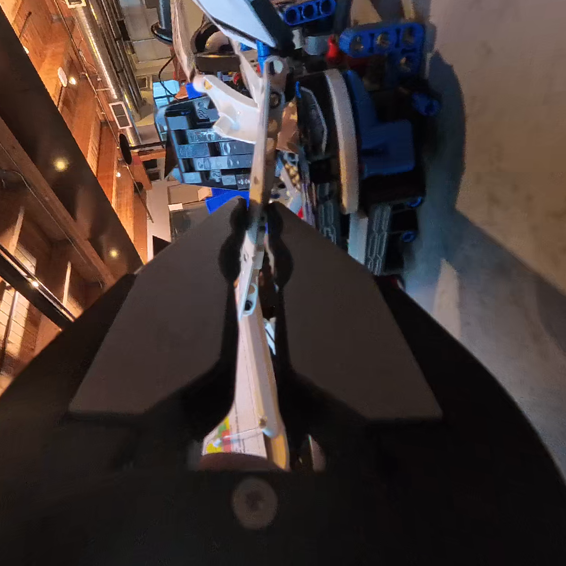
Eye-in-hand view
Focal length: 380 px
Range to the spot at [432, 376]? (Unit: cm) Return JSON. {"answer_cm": 7.5}
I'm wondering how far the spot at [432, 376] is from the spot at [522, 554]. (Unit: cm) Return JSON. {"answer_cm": 2.7}
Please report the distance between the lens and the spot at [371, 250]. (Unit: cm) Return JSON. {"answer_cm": 13.1}
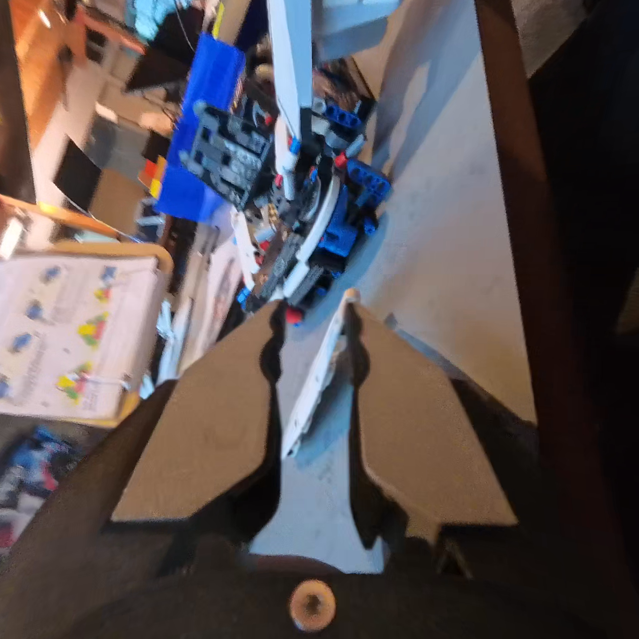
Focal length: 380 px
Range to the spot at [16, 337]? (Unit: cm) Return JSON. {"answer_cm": 59.0}
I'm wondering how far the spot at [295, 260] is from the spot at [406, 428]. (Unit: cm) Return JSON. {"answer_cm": 13.6}
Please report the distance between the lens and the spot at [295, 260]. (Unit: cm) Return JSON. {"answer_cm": 20.1}
